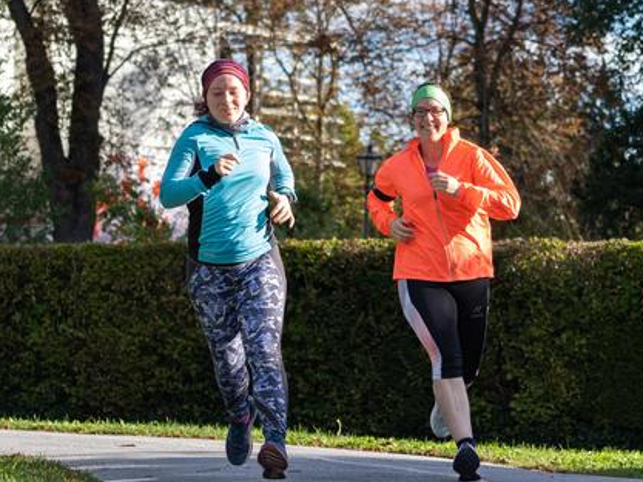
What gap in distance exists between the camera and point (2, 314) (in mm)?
19033

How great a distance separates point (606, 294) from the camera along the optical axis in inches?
611

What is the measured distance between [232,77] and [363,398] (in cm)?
774

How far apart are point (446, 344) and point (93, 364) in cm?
921

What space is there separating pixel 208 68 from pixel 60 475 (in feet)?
7.67

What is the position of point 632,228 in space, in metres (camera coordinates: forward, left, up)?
(29.13, -5.01, 0.20)

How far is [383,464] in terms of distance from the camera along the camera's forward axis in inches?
442

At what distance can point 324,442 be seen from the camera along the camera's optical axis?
13.9 m

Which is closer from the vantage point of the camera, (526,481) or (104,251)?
(526,481)

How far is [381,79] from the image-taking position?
35.9 meters

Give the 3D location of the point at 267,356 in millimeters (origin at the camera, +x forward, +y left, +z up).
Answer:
(9290, 279, -598)

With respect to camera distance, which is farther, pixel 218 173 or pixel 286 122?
pixel 286 122

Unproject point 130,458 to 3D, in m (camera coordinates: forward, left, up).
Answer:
(11.71, 1.25, -1.42)

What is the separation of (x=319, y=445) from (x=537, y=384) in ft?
9.51

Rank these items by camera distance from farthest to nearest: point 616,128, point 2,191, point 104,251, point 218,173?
point 616,128, point 2,191, point 104,251, point 218,173

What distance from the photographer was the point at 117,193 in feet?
95.4

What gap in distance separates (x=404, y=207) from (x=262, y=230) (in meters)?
0.90

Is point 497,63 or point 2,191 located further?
point 497,63

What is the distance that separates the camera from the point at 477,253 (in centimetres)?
988

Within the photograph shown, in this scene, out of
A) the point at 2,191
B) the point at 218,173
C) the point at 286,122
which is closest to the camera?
the point at 218,173

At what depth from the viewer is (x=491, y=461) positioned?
11.9m

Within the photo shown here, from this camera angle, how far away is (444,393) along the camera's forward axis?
31.6 feet

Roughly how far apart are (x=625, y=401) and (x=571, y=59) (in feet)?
61.7
